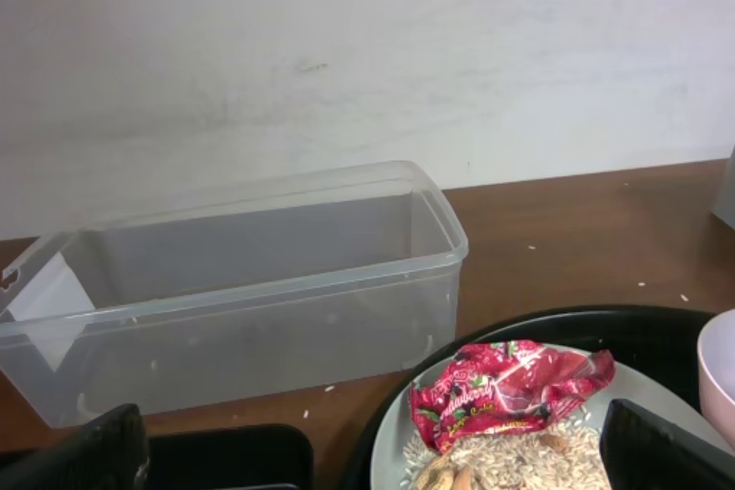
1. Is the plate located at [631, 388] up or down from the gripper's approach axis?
Move down.
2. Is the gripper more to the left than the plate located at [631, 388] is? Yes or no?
yes
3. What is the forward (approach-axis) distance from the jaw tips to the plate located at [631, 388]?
About 15 centimetres, forward only.
